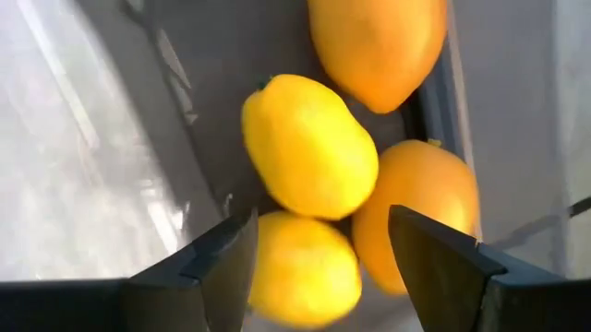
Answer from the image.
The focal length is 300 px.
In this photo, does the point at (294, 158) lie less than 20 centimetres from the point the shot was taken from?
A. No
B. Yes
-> B. Yes
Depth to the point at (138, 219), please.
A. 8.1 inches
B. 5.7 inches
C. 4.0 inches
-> B. 5.7 inches
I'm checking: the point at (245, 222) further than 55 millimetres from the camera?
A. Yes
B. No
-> A. Yes
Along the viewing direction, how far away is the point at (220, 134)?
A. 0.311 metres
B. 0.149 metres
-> B. 0.149 metres
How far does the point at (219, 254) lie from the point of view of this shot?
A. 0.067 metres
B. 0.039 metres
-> A. 0.067 metres
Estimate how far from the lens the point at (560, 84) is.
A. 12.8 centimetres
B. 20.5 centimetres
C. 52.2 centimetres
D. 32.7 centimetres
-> B. 20.5 centimetres
